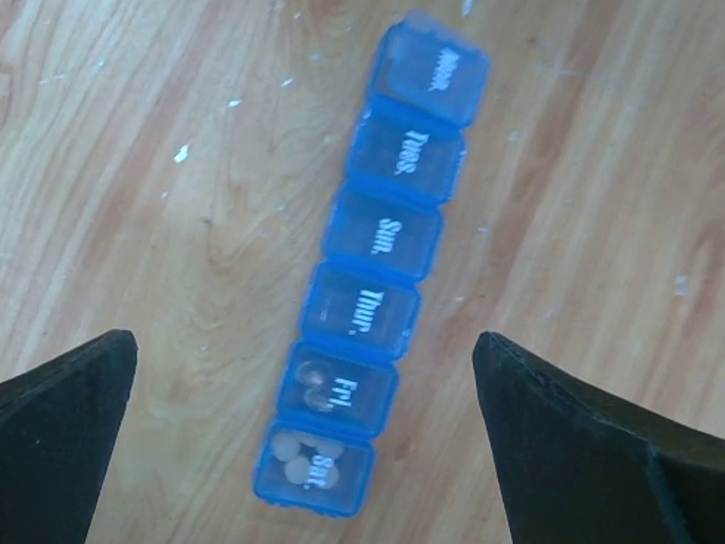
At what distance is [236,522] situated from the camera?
21.1 centimetres

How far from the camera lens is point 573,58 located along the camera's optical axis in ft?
0.79

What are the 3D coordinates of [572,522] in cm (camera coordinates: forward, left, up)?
(9.4, -3.4, -4.1)

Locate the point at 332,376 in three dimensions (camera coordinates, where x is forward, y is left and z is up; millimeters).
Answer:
(195, 10, -36)

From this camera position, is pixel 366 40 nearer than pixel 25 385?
No

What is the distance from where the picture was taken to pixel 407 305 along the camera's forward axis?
20.1 cm

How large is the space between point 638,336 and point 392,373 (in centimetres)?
12.2

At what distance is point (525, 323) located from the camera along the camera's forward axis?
0.24m

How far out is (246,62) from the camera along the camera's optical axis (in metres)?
0.20

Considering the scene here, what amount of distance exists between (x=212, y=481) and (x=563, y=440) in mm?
150

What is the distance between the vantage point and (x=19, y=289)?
187 millimetres

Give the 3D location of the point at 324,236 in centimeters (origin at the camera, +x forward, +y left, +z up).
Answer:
(19.4, 1.3, 1.2)

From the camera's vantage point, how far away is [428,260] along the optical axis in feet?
0.67

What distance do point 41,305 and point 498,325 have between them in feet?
0.56

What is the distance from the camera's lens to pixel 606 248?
9.78 inches

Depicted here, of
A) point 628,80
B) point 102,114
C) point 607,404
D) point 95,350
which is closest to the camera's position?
point 607,404

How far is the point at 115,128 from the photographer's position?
0.19 meters

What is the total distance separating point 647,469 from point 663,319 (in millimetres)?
209

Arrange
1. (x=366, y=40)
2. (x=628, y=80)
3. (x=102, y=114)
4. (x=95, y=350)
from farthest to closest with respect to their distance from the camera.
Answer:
(x=628, y=80) → (x=366, y=40) → (x=102, y=114) → (x=95, y=350)

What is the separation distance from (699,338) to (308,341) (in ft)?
0.60

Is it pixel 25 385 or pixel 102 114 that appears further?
pixel 102 114

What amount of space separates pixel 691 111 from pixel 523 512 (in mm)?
214
